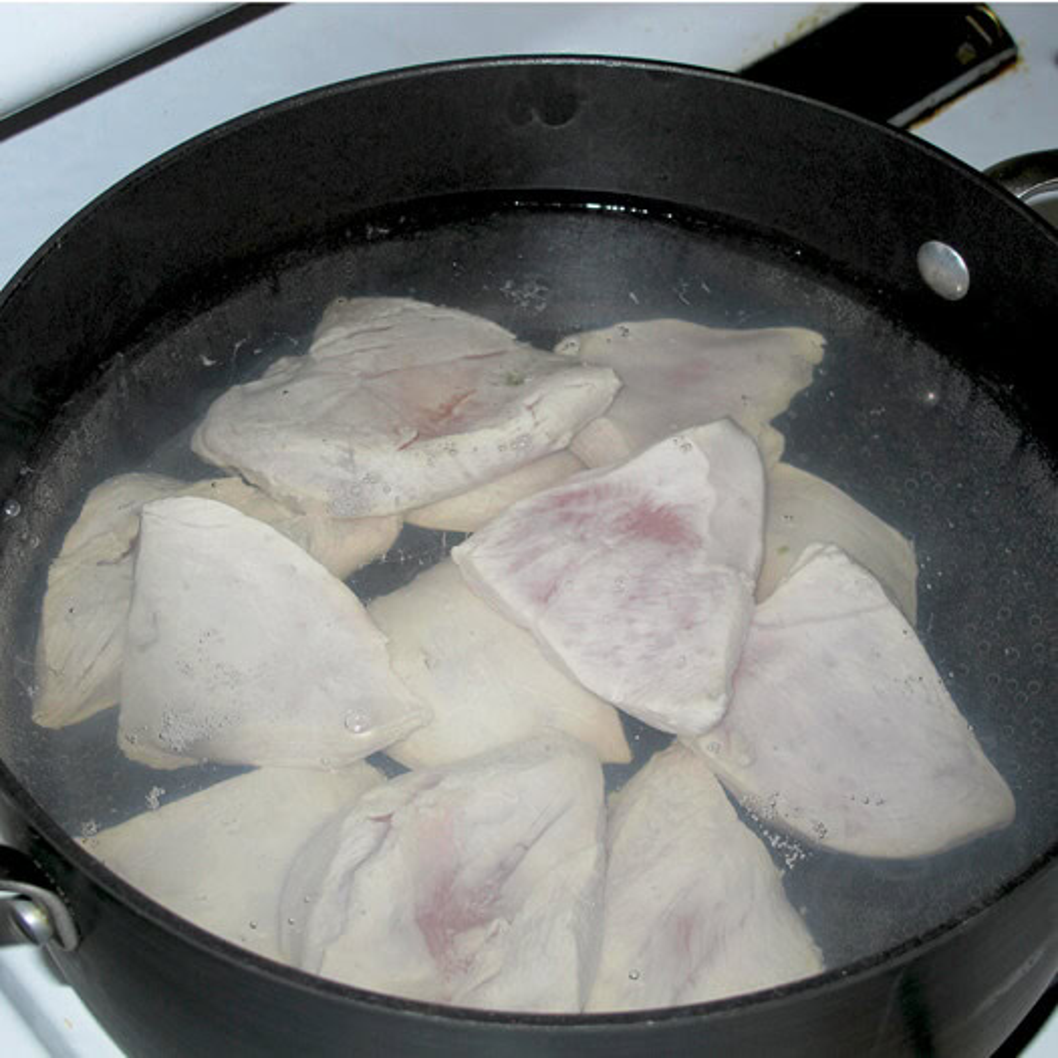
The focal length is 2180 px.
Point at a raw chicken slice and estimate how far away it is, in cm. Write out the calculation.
Location: (398, 426)
Endpoints: (196, 450), (611, 398)
Apparent size = sqrt((611 - 196)^2 + (450 - 398)^2) = 418 px
True size: about 13.0 cm
Depth = focal length * true size / apparent size = 2180 * 13.0 / 418 = 67.8 cm
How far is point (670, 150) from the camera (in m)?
0.735
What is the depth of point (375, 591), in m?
0.662
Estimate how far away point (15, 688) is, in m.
0.637
